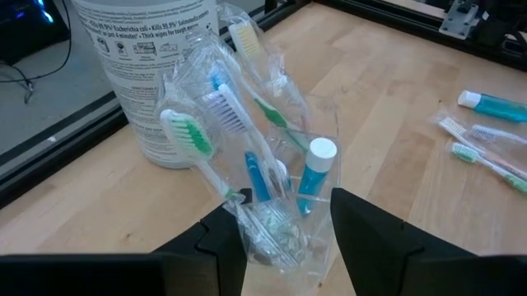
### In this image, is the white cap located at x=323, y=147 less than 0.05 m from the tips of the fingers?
No

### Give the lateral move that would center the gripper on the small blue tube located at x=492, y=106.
Right: 0.32 m

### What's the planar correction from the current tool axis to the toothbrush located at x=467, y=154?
Right: 0.25 m, then down: 0.07 m

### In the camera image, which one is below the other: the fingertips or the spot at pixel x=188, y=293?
The spot at pixel x=188, y=293

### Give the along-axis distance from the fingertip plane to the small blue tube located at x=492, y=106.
0.29 m

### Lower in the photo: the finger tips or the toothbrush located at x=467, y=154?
The finger tips

